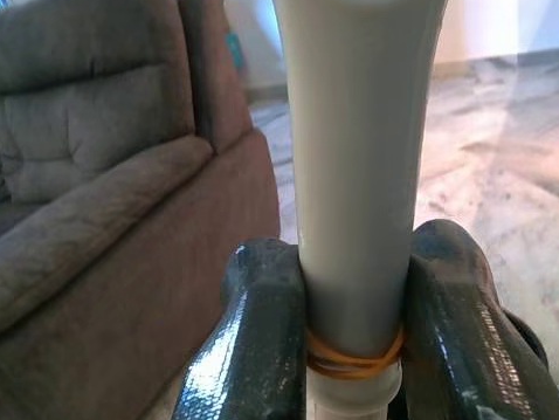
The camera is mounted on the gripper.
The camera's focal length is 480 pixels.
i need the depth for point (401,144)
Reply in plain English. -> About 6.9 cm from the camera.
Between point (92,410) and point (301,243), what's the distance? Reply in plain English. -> Somewhere around 94.8 cm.
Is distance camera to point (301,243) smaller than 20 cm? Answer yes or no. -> Yes.
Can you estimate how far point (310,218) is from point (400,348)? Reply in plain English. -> That's roughly 3.4 cm.
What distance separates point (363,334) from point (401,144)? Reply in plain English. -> It comes to 3.6 cm.
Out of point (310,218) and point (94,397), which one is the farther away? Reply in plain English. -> Point (94,397) is the more distant one.
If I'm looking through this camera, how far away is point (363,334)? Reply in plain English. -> Estimated at 8.6 cm.
